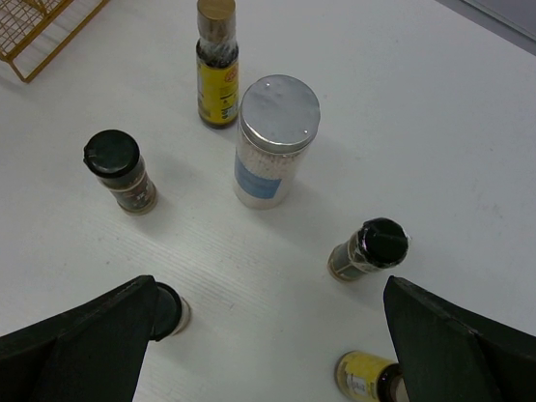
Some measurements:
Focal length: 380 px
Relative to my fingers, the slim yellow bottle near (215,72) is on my left.
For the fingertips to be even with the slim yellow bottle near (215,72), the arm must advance twenty-four centimetres.
